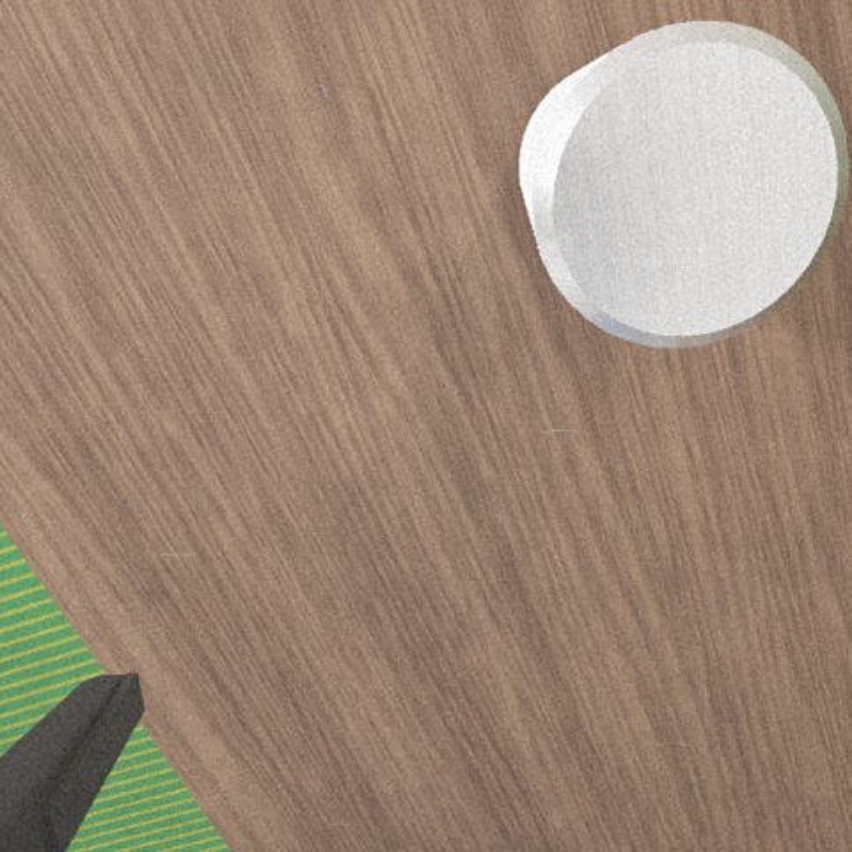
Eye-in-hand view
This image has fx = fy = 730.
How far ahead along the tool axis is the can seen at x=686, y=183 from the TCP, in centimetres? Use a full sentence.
The gripper's remaining advance to be level with the can seen at x=686, y=183 is 9.8 centimetres.
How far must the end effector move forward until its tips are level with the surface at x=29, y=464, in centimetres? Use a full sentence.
The remaining forward travel before the fingers are even with the surface at x=29, y=464 is 22.9 centimetres.
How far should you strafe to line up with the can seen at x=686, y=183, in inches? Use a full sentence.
The TCP must translate sideways to align with the can seen at x=686, y=183, by 1.4 inches right.
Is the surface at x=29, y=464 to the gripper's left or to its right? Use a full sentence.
Horizontally, the surface at x=29, y=464 is offset from the gripper to the left.
